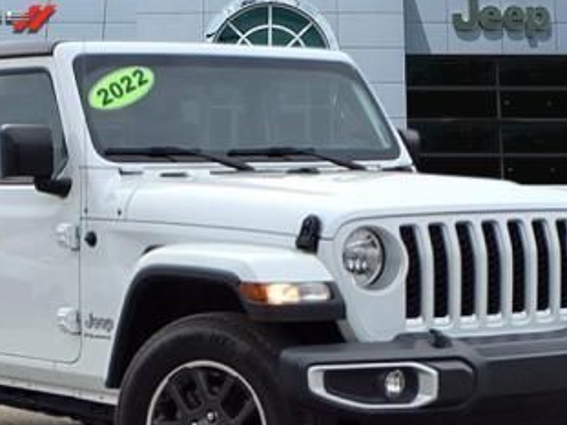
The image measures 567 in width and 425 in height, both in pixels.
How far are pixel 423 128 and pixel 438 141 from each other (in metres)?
0.54

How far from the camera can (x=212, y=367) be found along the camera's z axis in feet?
15.5

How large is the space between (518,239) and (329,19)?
30856 millimetres

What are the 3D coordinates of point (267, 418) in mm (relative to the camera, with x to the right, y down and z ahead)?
(-58, 713, 4561)

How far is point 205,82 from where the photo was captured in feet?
19.6

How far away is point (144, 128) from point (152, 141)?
79 millimetres

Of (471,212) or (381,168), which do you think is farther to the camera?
(381,168)

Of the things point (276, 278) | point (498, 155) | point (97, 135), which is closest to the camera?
point (276, 278)

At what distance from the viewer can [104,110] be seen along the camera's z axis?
566cm

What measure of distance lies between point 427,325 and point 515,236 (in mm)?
560

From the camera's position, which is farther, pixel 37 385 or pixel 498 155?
pixel 498 155

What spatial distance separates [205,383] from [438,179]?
1387mm

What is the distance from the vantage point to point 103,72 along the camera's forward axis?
576 centimetres

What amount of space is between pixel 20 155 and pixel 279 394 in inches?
59.7

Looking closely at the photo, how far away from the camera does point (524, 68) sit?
3739cm

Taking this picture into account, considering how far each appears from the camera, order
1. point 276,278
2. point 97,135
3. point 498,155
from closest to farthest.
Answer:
point 276,278
point 97,135
point 498,155

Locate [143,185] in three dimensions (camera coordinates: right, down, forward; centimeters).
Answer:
(-58, -11, 534)

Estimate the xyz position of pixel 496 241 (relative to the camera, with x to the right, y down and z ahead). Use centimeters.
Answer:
(80, 11, 492)

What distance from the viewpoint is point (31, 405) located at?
5838mm

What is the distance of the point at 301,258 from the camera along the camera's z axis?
459 centimetres

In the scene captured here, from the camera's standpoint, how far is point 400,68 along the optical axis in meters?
35.5

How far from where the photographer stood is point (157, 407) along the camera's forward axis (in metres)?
4.88

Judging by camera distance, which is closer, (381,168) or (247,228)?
(247,228)
